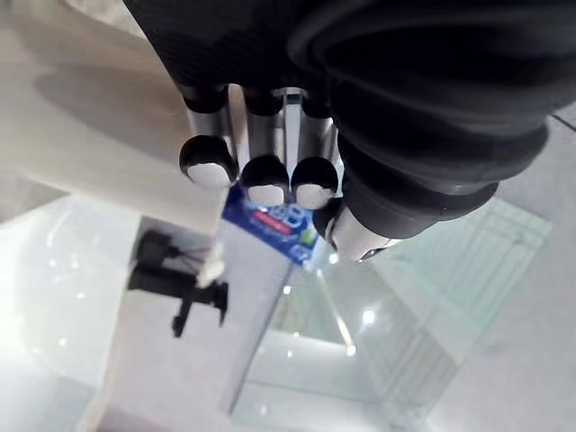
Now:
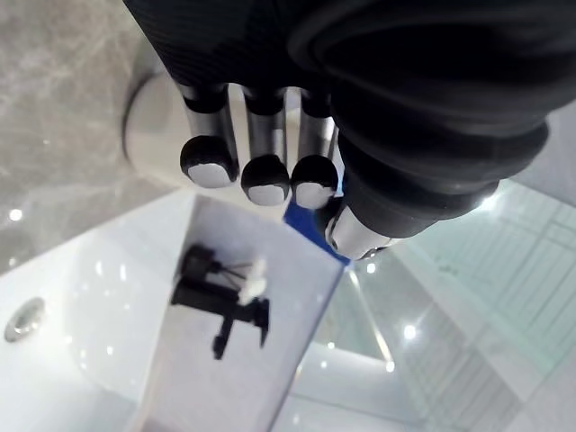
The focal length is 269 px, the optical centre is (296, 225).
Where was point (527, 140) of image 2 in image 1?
on the gripper
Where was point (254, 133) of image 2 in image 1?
on the gripper
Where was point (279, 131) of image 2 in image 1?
on the gripper
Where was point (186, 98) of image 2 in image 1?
on the gripper
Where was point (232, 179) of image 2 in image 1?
on the gripper
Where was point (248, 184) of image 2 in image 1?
on the gripper
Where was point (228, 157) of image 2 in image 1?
on the gripper
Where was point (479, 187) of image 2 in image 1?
on the gripper
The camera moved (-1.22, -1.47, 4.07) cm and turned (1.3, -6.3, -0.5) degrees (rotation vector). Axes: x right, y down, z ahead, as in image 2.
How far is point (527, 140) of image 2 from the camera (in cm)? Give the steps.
Match in image 1: it moves with the camera, so can't triangulate
Depth by eye ≈ 5.0 cm
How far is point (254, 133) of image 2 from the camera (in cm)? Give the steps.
Match in image 1: it moves with the camera, so can't triangulate
Depth by eye ≈ 11.5 cm
